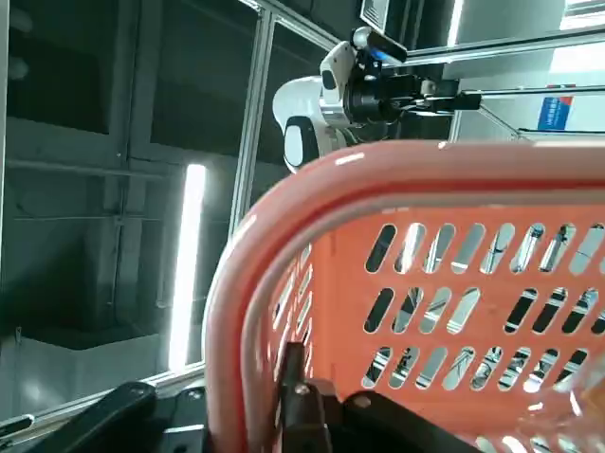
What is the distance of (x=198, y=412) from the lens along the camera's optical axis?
10.0cm

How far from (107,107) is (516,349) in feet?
9.23

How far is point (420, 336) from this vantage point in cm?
23.4

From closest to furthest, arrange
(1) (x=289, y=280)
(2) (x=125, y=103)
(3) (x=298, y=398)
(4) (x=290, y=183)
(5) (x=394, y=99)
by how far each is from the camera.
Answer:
1. (4) (x=290, y=183)
2. (3) (x=298, y=398)
3. (1) (x=289, y=280)
4. (5) (x=394, y=99)
5. (2) (x=125, y=103)

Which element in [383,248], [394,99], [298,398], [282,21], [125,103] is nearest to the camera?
[298,398]

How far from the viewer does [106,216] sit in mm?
2609

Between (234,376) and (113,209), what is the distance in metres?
2.87

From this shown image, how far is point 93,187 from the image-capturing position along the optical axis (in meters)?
2.51

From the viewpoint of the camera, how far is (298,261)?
0.17 m

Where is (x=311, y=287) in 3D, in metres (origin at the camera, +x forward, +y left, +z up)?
(0.210, -0.005, -0.035)

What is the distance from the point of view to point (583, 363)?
232 mm

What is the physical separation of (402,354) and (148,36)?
9.710 feet

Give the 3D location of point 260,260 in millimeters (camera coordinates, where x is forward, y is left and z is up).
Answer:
(80, 9, -7)

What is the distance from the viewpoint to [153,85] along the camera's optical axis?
2.65m

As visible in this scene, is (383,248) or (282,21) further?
(282,21)

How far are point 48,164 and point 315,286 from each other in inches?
104.25

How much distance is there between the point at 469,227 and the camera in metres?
0.22

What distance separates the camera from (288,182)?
3.21 inches

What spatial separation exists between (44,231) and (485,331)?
2786 mm

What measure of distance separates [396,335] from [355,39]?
39.5 centimetres

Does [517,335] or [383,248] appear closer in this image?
[517,335]

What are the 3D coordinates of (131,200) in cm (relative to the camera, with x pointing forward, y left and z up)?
(269.8, 126.0, 19.2)

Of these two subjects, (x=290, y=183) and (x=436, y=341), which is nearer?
(x=290, y=183)
